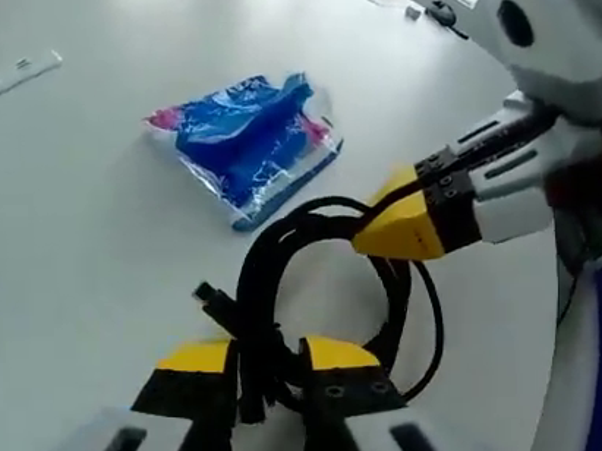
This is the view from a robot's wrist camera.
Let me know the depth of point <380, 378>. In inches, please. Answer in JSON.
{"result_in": 3.1}
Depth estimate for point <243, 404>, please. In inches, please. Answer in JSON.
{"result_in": 4.3}
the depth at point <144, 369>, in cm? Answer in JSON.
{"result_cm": 12.1}
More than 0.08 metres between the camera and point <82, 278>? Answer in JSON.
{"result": true}
